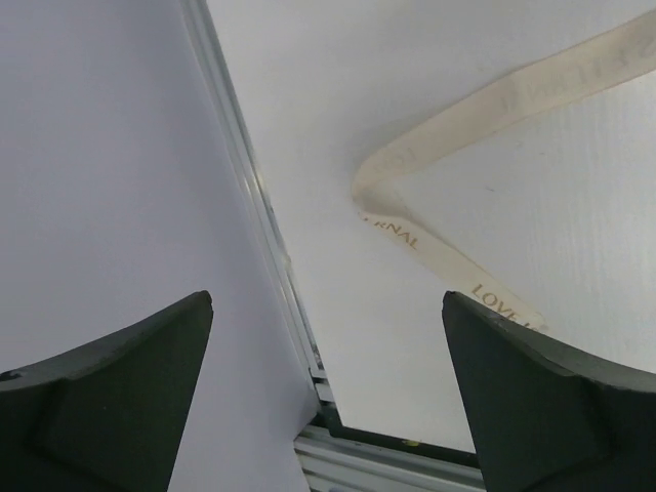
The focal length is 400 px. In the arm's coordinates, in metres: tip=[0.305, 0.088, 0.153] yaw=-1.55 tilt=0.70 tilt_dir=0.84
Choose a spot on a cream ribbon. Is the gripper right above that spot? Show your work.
Cream ribbon: pixel (620, 55)
Where the gripper would land: (441, 201)
Offset right in the image ≈ 0.076 m
Offset up in the image ≈ 0.083 m
Image right, in the arm's axes = (cos(yaw), sin(yaw)) = (cos(-1.55), sin(-1.55)) = (0.021, -1.000)
Image up, in the arm's axes = (-sin(yaw), cos(yaw)) = (1.000, 0.021)
Move = offset right × image right + offset up × image up = 0.076 × (0.021, -1.000) + 0.083 × (1.000, 0.021) = (0.085, -0.074) m
New position = tip + move = (0.305, 0.088) + (0.085, -0.074) = (0.390, 0.014) m
Length of the move = √(0.085² + (-0.074)²) = 0.113 m
Lined up (within 0.02 m)? 0.113 ≥ 0.02, so no
